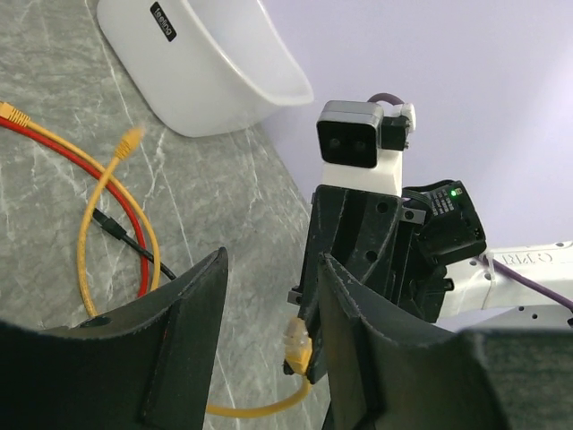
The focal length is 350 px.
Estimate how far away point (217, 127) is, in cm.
52.8
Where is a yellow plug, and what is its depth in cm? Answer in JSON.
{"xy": [297, 339], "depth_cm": 16.2}
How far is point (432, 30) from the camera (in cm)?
65.5
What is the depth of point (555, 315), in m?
0.403
